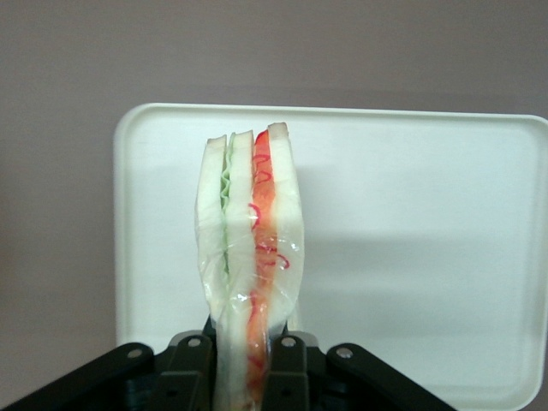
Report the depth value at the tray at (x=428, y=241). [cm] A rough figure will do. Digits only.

31

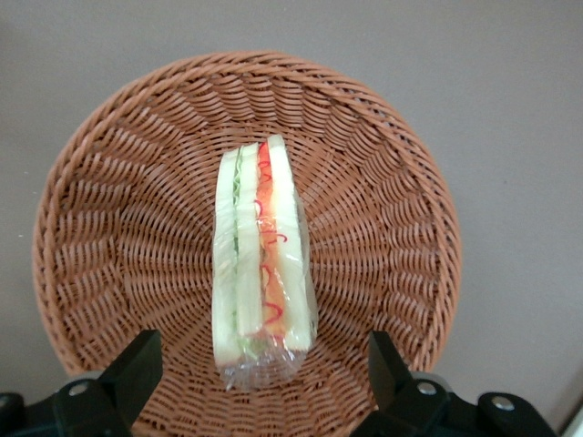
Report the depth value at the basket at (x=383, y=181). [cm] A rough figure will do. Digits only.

26

